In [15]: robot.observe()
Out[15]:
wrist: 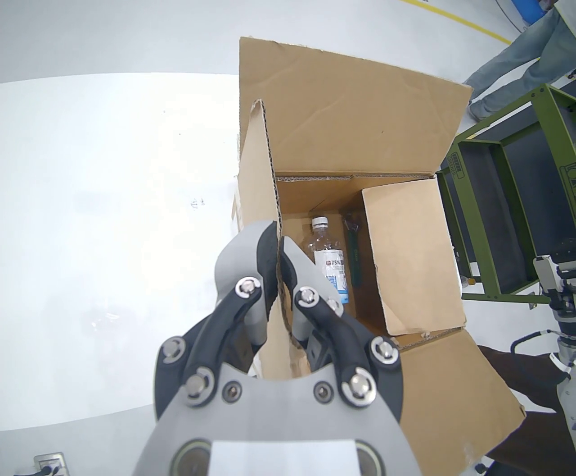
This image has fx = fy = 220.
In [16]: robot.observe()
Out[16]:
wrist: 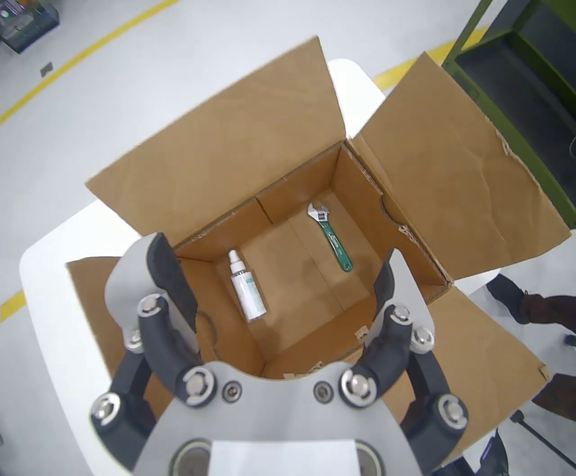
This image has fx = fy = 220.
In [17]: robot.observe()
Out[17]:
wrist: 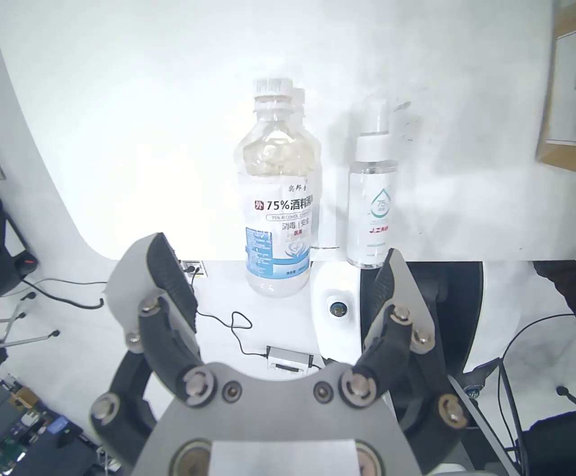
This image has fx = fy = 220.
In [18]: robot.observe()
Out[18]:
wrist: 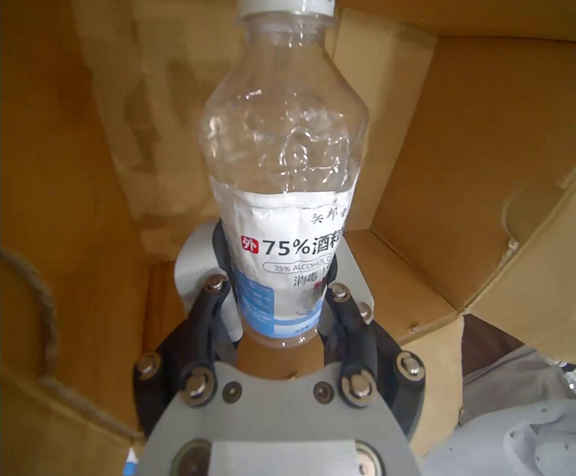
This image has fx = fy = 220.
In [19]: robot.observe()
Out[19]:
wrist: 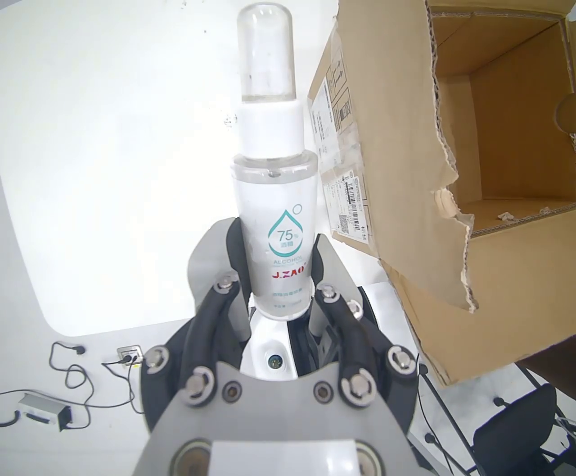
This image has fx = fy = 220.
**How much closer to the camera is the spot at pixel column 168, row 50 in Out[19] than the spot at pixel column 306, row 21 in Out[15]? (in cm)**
101.1 cm

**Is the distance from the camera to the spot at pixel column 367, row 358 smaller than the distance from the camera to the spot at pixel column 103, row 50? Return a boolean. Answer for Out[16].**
True

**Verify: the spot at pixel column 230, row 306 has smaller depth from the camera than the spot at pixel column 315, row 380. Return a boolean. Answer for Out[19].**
False

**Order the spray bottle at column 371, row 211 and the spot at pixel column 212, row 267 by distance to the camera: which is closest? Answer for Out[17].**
The spray bottle at column 371, row 211

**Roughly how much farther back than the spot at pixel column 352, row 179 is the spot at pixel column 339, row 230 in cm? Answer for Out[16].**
About 9.6 cm

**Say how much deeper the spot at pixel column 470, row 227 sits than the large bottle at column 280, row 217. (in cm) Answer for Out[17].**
About 3.2 cm

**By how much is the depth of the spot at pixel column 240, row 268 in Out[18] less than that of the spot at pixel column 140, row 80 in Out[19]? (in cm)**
21.9 cm

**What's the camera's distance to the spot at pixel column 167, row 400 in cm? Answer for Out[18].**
About 6.1 cm

